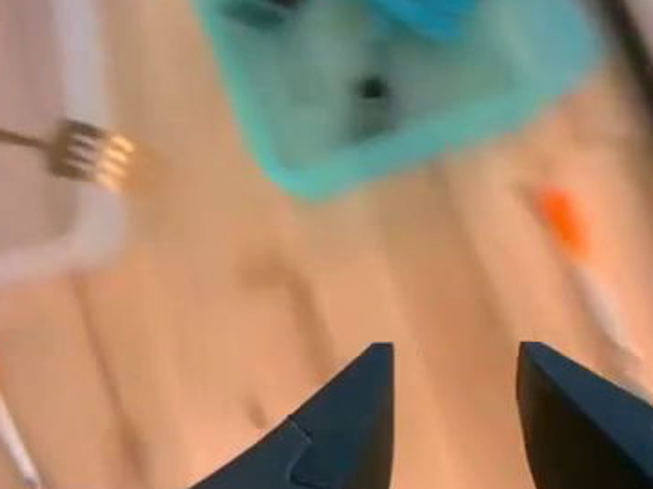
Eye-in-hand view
To point the jaws dead-on at the fork, how much should they move horizontally and vertically in the gripper's own frame? (Unit: inches) Answer: 6.3 left and 0.5 up
How far is the fork beyond where the jaws currently end, along the gripper axis? (Unit: inches) Answer: 6.8
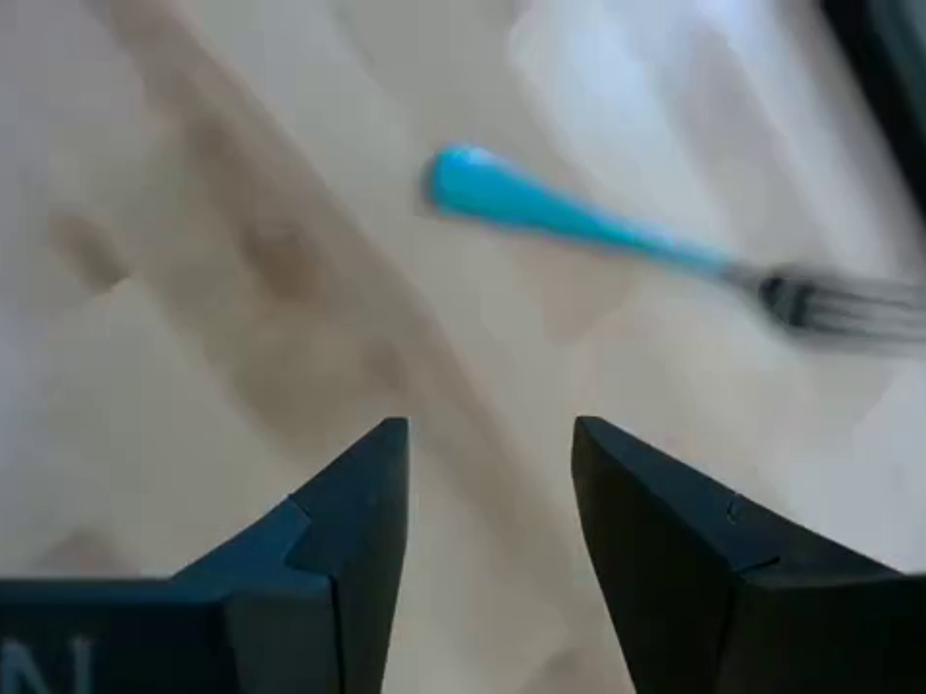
How far is the teal-handled fork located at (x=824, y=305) beyond where the jaws currently end, along the gripper axis? (Unit: inches) Answer: 5.8
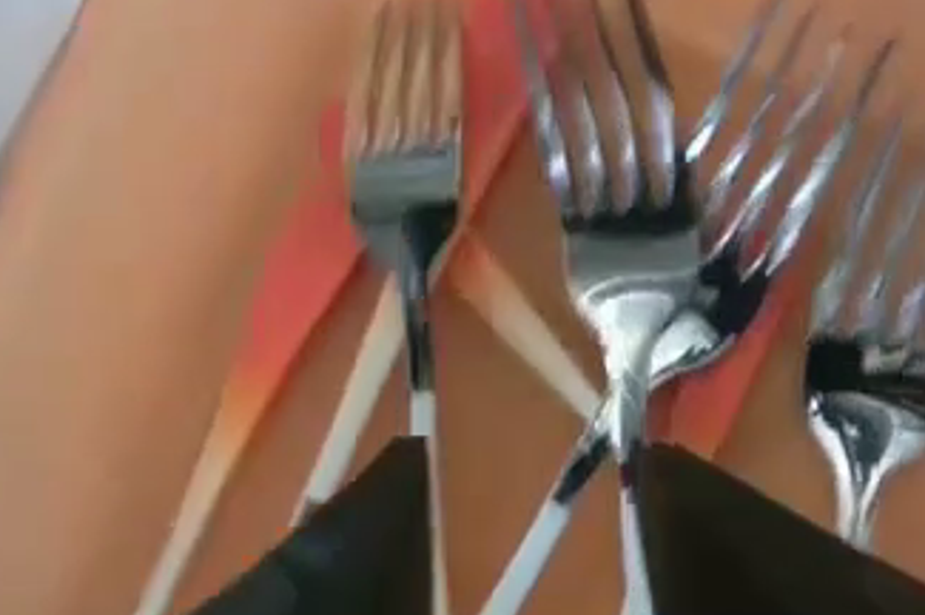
How far is the fork located at (x=886, y=357) beyond where the jaws currently end, along the gripper axis? (Unit: inches) Answer: 2.1
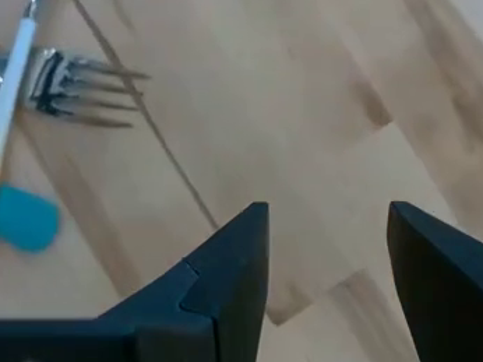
How far is the slim fork located at (x=67, y=76) beyond where the jaws currently end, along the gripper axis? (Unit: inches) Answer: 3.3
